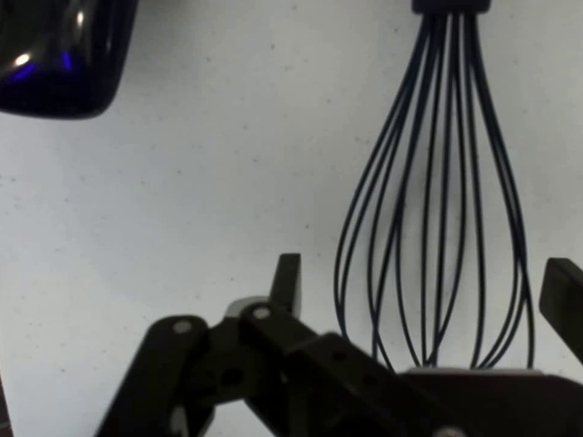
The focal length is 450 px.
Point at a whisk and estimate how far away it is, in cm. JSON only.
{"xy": [443, 79], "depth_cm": 15.4}
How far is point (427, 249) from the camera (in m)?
0.18
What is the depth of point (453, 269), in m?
0.19
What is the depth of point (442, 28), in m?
0.14
